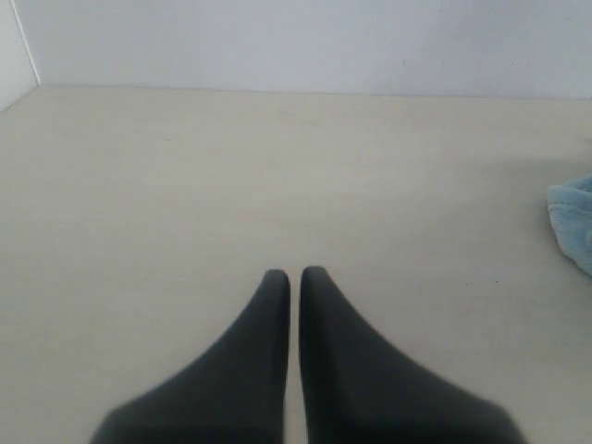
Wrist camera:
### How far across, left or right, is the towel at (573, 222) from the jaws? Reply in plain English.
23.7 centimeters to the right or so.

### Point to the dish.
I can't spot any dish.

